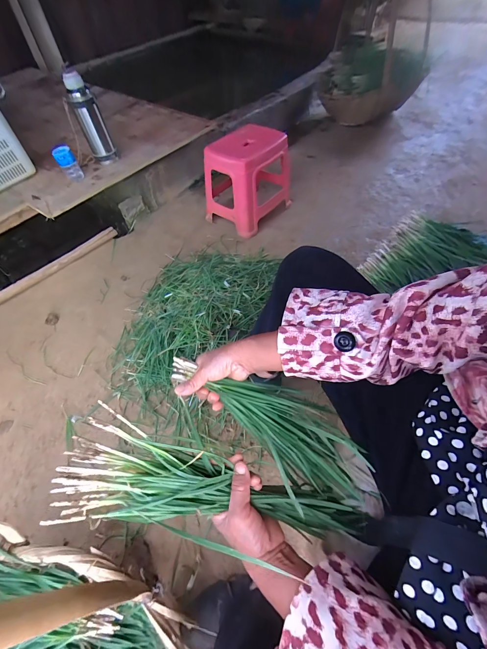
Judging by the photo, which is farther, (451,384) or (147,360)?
(147,360)

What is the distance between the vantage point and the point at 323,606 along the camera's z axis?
27.0 centimetres

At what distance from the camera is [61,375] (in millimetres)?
869

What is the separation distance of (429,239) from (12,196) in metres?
1.496

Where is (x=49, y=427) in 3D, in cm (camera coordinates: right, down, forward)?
(-55.2, 29.3, 78.6)

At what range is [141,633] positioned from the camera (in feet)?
1.608

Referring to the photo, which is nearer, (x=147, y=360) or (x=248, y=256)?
(x=147, y=360)

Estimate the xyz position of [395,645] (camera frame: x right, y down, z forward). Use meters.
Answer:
(0.126, 0.268, 0.231)

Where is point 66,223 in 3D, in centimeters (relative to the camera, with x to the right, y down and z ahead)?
(-122.5, -69.6, 191.4)

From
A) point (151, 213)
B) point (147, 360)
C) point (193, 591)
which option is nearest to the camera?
point (193, 591)

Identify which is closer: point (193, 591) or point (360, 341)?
point (360, 341)

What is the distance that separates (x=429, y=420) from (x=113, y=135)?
1704 millimetres

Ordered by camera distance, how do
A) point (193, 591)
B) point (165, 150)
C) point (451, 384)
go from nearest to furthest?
1. point (451, 384)
2. point (193, 591)
3. point (165, 150)

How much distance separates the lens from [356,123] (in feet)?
6.441

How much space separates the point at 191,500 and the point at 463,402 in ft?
1.158

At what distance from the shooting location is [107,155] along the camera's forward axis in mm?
1184

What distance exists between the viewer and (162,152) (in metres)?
1.275

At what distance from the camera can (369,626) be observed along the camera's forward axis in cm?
24.8

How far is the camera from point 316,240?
4.092 feet

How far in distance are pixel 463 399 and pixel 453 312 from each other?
14.4 centimetres

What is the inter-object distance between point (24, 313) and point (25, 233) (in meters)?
1.091

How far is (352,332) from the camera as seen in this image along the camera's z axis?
0.345 meters

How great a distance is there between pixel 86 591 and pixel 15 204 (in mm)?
1279
